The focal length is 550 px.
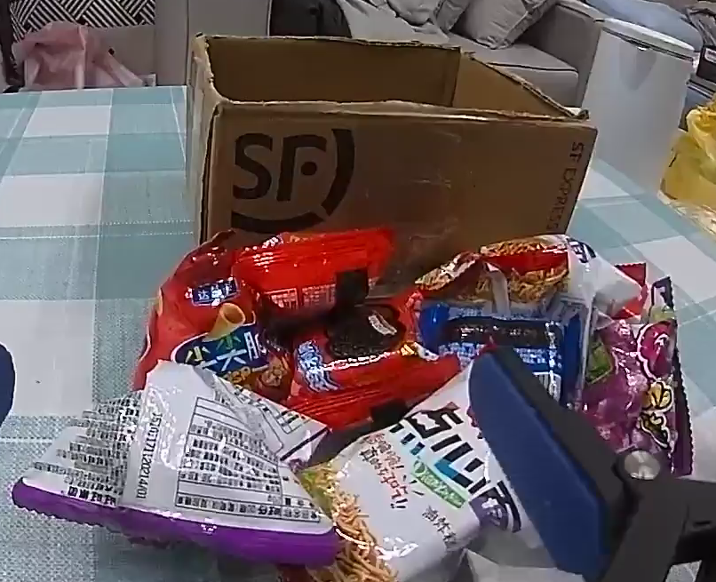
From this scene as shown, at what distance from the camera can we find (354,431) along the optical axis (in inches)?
10.01

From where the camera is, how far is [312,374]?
0.815 feet

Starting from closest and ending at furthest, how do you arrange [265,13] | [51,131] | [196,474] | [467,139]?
[196,474] → [467,139] → [51,131] → [265,13]

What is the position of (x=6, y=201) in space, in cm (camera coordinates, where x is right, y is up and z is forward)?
(-29.4, 6.8, 39.0)

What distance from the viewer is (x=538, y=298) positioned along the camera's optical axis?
0.28 meters

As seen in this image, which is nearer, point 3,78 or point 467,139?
point 467,139

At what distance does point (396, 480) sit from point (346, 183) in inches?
6.44

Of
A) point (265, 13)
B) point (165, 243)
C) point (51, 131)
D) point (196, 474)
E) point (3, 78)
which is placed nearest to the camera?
point (196, 474)

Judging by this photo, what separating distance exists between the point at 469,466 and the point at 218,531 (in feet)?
0.30

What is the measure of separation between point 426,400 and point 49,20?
7.429ft

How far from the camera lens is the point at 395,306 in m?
0.29

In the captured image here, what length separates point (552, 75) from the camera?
183.3 cm

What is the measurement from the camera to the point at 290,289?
10.20 inches

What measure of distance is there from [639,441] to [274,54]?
37.2 cm

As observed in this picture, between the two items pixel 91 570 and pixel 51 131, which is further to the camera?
pixel 51 131

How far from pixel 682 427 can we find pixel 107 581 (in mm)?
291

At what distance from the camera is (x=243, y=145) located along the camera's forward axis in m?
0.27

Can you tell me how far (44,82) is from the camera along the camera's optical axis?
1806 mm

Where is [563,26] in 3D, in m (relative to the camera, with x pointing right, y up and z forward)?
(0.881, 0.999, 1.923)

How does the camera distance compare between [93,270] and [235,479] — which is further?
[93,270]

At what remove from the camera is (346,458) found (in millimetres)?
203

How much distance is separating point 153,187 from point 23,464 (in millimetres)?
293

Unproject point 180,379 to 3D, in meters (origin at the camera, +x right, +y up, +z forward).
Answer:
(-0.060, -0.032, 0.183)
